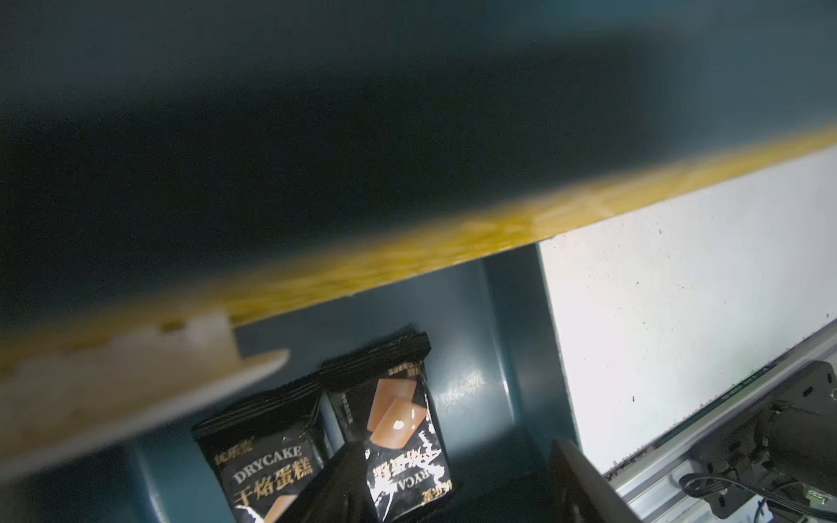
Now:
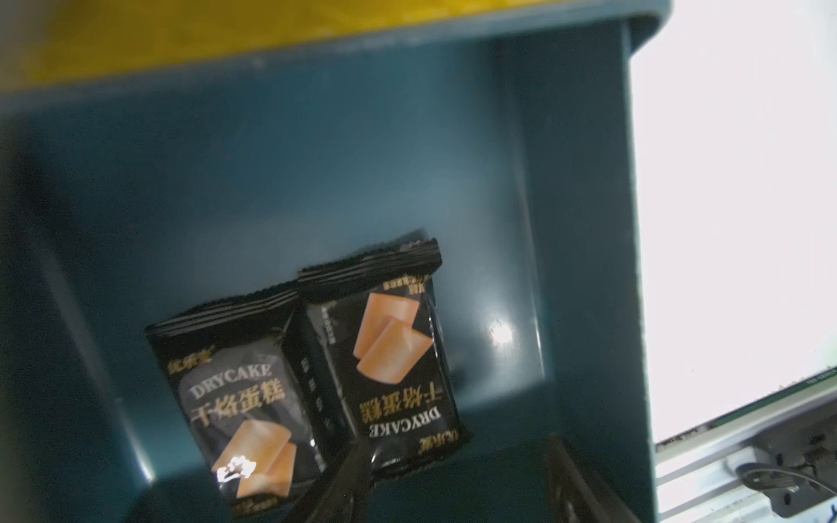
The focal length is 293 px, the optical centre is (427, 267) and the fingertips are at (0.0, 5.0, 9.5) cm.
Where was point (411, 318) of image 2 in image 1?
[410, 394]
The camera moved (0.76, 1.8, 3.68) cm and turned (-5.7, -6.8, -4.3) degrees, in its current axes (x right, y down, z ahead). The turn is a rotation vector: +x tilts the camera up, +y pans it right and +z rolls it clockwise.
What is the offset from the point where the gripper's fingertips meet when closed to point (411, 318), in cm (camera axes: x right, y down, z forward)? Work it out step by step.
Same point in image 1: (410, 394)
Lens distortion: small, but non-square pixels can throw off triangulation
Estimated depth ≈ 13.6 cm
Right of the camera ≈ -0.8 cm
Down from the camera ≈ 2.2 cm
Offset = (right, down, depth) - fingertips = (-0.8, 2.2, 13.6) - (0.0, 5.0, 9.5) = (-0.8, -2.8, 4.1) cm
Between the fingers? no
